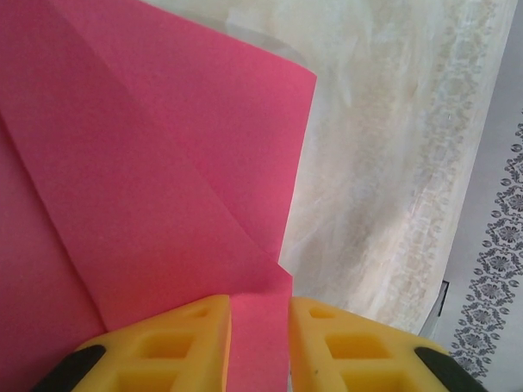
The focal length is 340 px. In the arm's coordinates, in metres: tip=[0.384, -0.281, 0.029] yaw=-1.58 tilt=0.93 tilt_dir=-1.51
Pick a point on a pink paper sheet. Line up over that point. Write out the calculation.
Pink paper sheet: pixel (154, 128)
Going straight down, the gripper lands at: (241, 301)
Offset right in the image ≈ -0.019 m
Offset up in the image ≈ 0.054 m
Image right, in the arm's axes = (cos(yaw), sin(yaw)) = (cos(-1.58), sin(-1.58)) = (-0.009, -1.000)
Image up, in the arm's axes = (-sin(yaw), cos(yaw)) = (1.000, -0.009)
Move = offset right * image right + offset up * image up = -0.019 * (-0.009, -1.000) + 0.054 * (1.000, -0.009) = (0.054, 0.019) m
Goal = tip + move = (0.384, -0.281) + (0.054, 0.019) = (0.438, -0.262) m
Length of the move = sqrt(0.054^2 + 0.019^2) = 0.057 m
Lined up before moving (within 0.02 m)? 0.057 >= 0.02, so no
